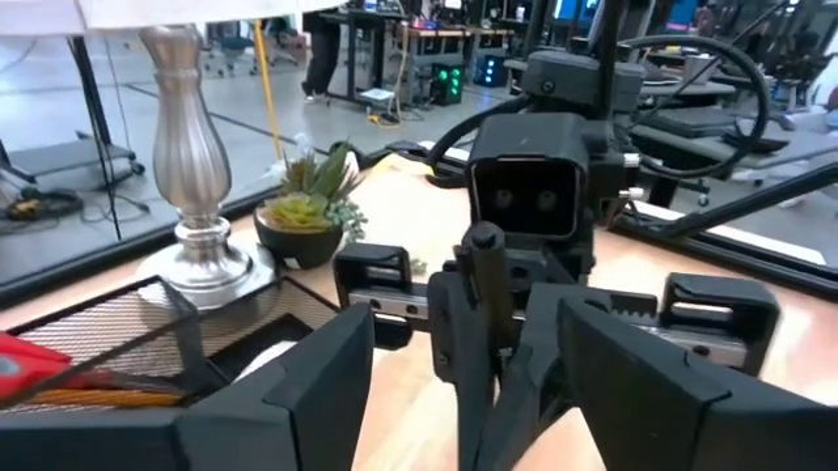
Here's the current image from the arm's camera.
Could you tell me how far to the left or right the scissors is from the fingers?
20.6 centimeters to the left
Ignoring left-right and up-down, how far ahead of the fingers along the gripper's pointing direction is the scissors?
Approximately 8.0 centimeters
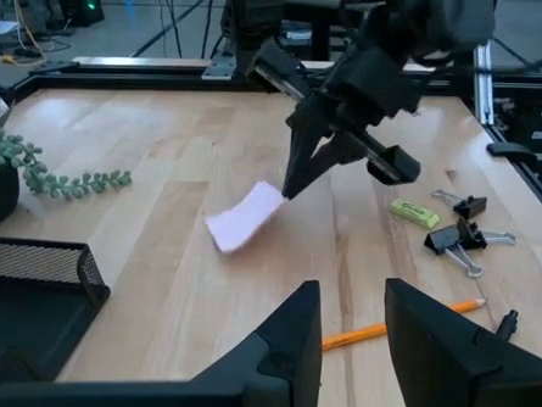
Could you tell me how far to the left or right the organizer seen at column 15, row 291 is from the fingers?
24.9 centimeters to the left
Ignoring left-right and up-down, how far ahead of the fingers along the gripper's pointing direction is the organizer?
Approximately 17.7 centimeters
